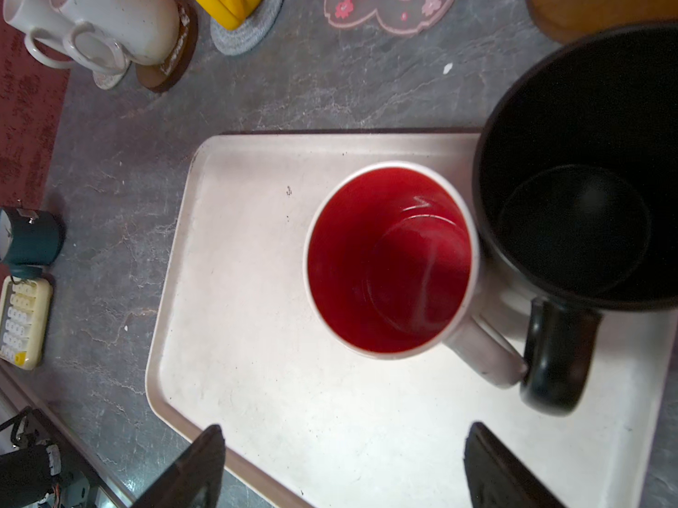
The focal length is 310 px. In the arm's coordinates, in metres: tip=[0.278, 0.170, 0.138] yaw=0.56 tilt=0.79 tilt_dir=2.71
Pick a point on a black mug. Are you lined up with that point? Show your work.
Black mug: at (657, 104)
Going straight down, the gripper lands at: (433, 386)
Offset right in the picture ~ 0.100 m
Offset up in the picture ~ 0.109 m
Picture right, in the arm's axes = (cos(yaw), sin(yaw)) = (cos(0.56), sin(0.56)) = (0.847, 0.531)
Picture up, in the arm's axes = (-sin(yaw), cos(yaw)) = (-0.531, 0.847)
Move = offset right * picture right + offset up * picture up = 0.100 * (0.847, 0.531) + 0.109 * (-0.531, 0.847) = (0.027, 0.145) m
New position = tip + move = (0.278, 0.170) + (0.027, 0.145) = (0.305, 0.315) m
Distance to move = sqrt(0.027**2 + 0.145**2) = 0.147 m
Lined up (within 0.02 m)? 0.147 >= 0.02, so no
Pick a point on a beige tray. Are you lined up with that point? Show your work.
Beige tray: at (347, 430)
Going straight down, the gripper lands at: (433, 386)
Offset right in the picture ~ -0.063 m
Offset up in the picture ~ -0.033 m
Picture right, in the arm's axes = (cos(yaw), sin(yaw)) = (cos(0.56), sin(0.56)) = (0.847, 0.531)
Picture up, in the arm's axes = (-sin(yaw), cos(yaw)) = (-0.531, 0.847)
Move = offset right * picture right + offset up * picture up = -0.063 * (0.847, 0.531) + (-0.033) * (-0.531, 0.847) = (-0.036, -0.061) m
New position = tip + move = (0.278, 0.170) + (-0.036, -0.061) = (0.242, 0.109) m
Distance to move = sqrt((-0.036)**2 + (-0.061)**2) = 0.071 m
Lined up (within 0.02 m)? 0.071 >= 0.02, so no
